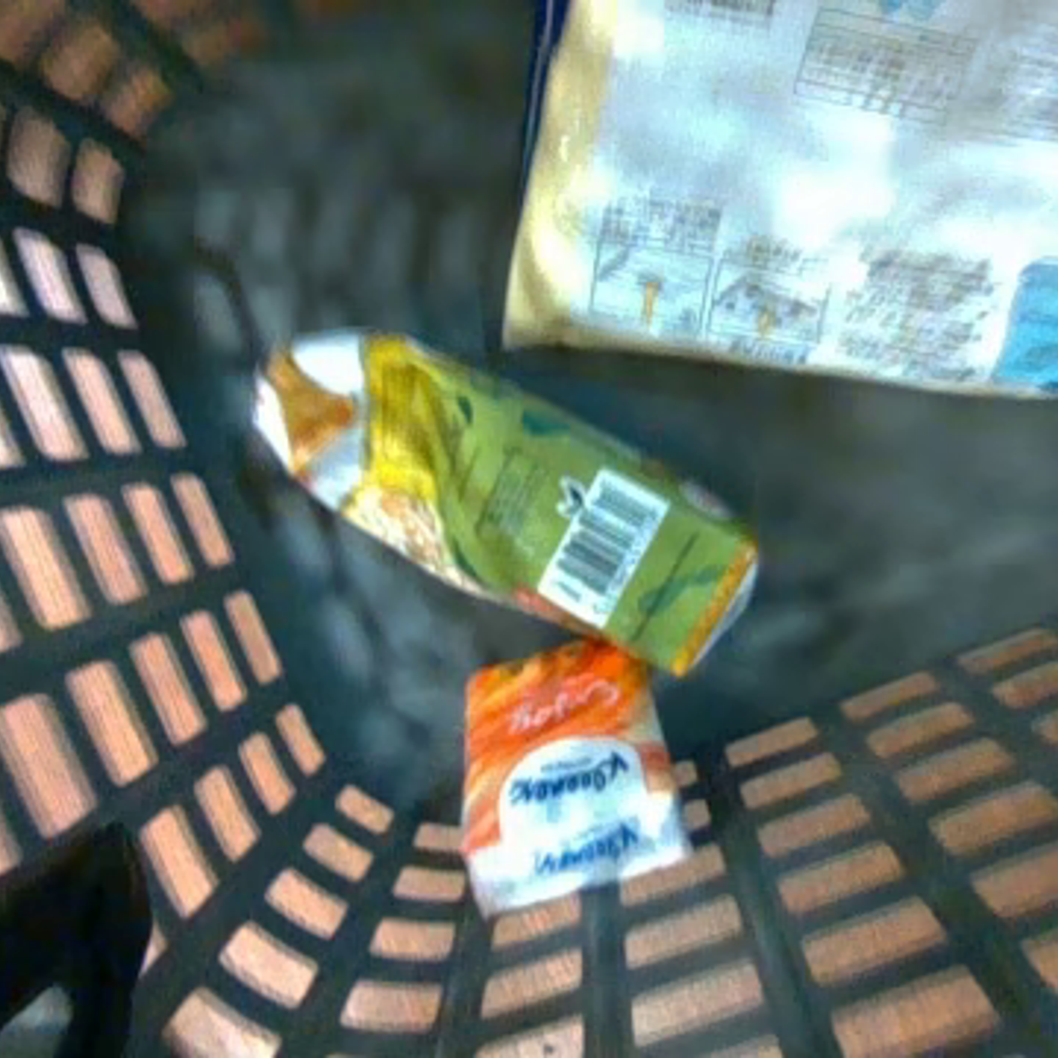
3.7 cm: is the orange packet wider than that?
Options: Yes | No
Yes
